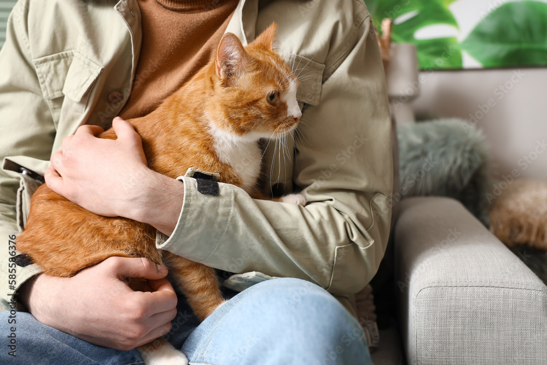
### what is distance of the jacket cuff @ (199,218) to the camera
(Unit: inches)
23.7

